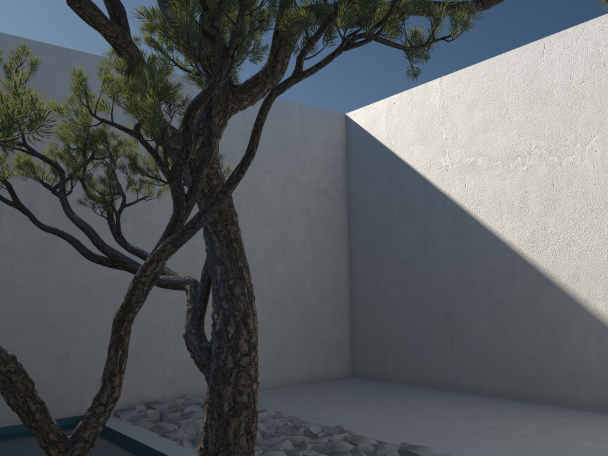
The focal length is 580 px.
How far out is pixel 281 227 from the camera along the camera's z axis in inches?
217

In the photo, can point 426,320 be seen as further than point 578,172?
Yes

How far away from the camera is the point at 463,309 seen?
4.85m

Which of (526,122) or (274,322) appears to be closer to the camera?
(526,122)

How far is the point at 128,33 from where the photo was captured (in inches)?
61.6

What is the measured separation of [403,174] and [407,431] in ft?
8.82

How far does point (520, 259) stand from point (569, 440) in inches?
63.8

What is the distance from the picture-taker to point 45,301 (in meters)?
4.16

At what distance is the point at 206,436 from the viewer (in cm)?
161

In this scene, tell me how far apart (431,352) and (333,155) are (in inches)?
88.7

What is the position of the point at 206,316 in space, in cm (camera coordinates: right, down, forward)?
(-84, 76, 493)

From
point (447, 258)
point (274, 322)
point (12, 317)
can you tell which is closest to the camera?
point (12, 317)

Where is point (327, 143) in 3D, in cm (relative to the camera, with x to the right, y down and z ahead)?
(24, -86, 599)

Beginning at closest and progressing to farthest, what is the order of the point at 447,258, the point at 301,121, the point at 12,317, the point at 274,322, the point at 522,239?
the point at 12,317
the point at 522,239
the point at 447,258
the point at 274,322
the point at 301,121

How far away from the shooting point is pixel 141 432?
364 cm

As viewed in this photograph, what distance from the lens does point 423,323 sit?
5168 millimetres

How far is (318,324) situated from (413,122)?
7.01ft

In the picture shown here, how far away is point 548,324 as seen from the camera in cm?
423

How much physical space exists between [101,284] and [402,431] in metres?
2.50

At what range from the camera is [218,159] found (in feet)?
6.00

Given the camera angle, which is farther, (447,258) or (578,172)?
(447,258)

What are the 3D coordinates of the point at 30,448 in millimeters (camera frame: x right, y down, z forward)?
(-1681, 1357, 3490)

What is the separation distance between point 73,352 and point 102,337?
23 centimetres
